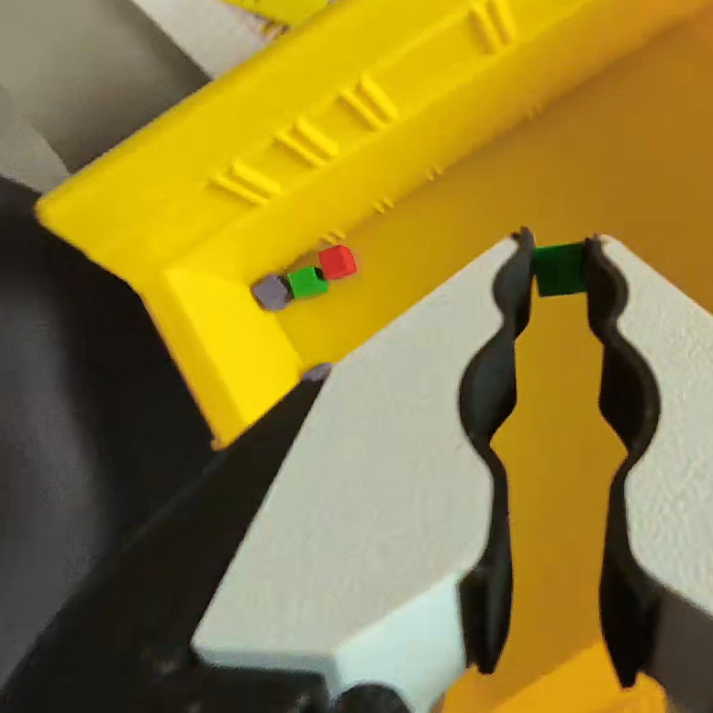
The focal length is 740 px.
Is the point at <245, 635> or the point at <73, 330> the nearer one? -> The point at <245, 635> sits closer.
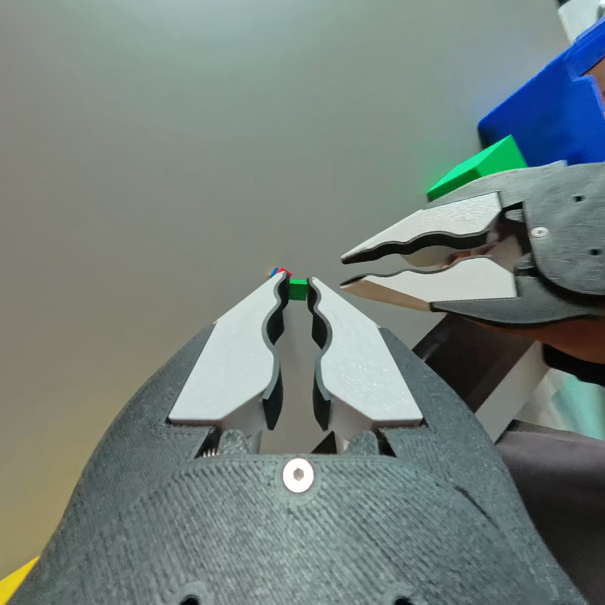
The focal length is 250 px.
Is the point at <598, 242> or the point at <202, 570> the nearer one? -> The point at <202, 570> sits closer.
